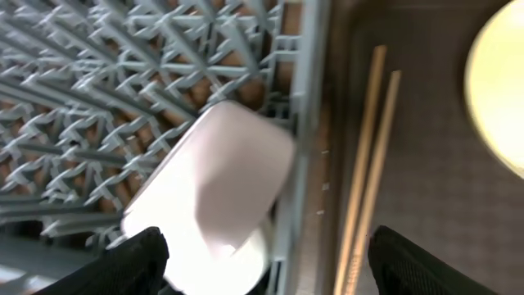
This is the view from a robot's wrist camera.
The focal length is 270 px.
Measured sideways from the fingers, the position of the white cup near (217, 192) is 2 centimeters to the left.
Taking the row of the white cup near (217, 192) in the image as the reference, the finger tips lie below it.
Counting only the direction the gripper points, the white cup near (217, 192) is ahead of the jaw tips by 3 centimeters.
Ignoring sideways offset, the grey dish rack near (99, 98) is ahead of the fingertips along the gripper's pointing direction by 21 centimeters.
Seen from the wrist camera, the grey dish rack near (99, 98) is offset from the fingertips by 18 centimeters to the left.
